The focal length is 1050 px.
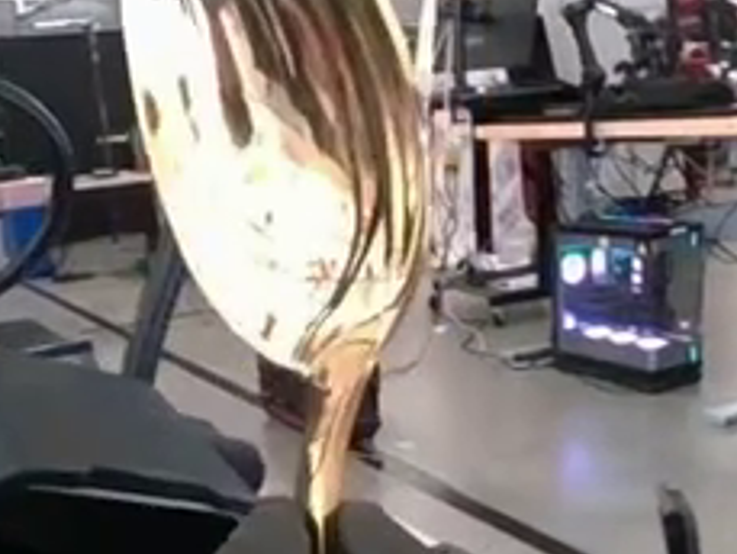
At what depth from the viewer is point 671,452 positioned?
9.925ft

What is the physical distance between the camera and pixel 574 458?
9.876ft

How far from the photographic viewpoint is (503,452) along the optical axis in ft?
10.170

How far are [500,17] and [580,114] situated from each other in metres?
0.833

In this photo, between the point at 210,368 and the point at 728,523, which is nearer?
the point at 728,523

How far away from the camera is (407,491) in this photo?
2.856 meters

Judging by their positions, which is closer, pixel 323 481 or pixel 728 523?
pixel 323 481

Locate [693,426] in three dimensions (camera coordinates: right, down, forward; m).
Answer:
(0.945, 0.449, 3.222)

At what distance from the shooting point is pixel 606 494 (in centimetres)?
276.1

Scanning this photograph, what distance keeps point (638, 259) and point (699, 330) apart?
33.2cm

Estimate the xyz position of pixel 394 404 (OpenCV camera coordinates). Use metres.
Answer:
(0.077, 0.438, 3.611)

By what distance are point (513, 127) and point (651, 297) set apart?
29.74 inches

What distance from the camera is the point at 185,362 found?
419.3cm

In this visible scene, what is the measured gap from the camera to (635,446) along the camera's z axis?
3.097m

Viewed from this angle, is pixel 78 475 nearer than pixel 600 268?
Yes

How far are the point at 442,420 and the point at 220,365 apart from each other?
42.71 inches

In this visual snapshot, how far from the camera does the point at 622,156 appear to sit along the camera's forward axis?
3913mm

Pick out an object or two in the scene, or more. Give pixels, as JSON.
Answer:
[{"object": "shiny gold spoon", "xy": [278, 85]}]
